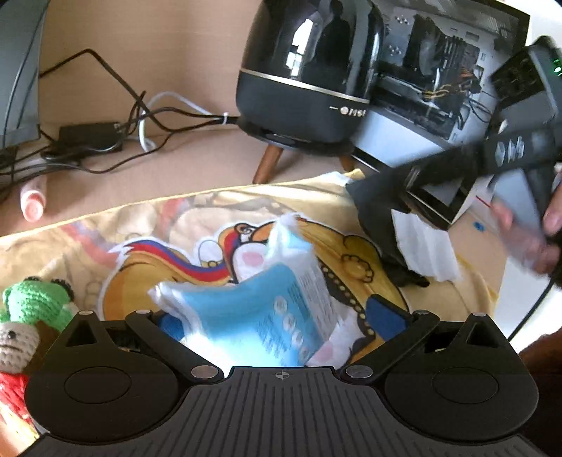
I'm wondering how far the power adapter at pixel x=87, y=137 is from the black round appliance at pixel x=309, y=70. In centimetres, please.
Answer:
32.8
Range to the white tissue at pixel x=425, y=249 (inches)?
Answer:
11.6
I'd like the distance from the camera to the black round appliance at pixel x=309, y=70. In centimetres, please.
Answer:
28.3
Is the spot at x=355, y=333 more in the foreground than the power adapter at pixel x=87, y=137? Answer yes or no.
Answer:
Yes
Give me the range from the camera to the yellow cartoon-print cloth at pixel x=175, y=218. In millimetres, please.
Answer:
259
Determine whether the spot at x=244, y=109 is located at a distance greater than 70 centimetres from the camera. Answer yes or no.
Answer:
No
